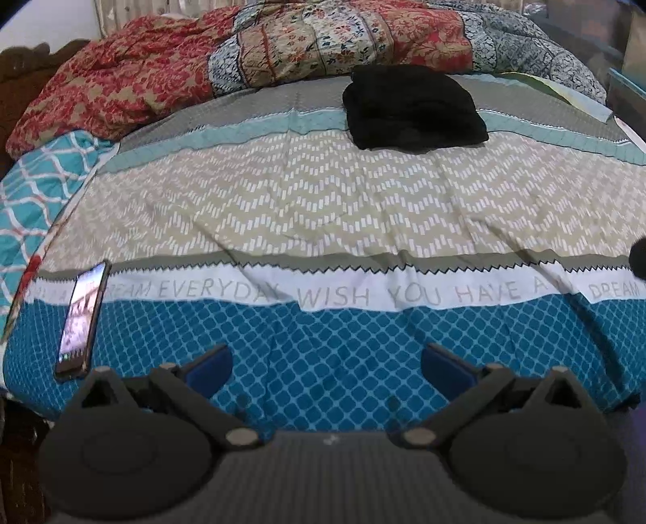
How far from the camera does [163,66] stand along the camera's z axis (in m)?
0.573

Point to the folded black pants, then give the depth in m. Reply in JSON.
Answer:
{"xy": [416, 107], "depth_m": 0.349}

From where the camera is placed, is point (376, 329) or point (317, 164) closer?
point (376, 329)

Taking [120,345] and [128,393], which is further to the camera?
[120,345]

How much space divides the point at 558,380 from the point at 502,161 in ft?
1.225

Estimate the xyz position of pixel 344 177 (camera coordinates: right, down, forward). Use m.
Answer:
(0.016, -0.120, 0.344)

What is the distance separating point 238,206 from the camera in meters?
0.319

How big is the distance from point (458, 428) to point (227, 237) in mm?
278

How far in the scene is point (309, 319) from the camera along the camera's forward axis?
0.235 meters

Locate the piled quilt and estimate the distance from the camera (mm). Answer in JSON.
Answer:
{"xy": [282, 44], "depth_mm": 501}

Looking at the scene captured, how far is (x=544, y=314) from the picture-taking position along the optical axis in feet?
0.680

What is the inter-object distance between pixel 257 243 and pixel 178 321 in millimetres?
106

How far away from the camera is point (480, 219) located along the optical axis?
28.1 centimetres

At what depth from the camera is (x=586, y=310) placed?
19.3 centimetres

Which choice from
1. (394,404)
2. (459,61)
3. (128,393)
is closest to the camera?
(128,393)

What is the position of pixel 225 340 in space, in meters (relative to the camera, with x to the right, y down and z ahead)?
(-0.084, 0.050, 0.227)

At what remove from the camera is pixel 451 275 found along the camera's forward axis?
248 mm

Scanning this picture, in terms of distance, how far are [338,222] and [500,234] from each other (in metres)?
0.167

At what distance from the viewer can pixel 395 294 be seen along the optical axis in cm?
24.3
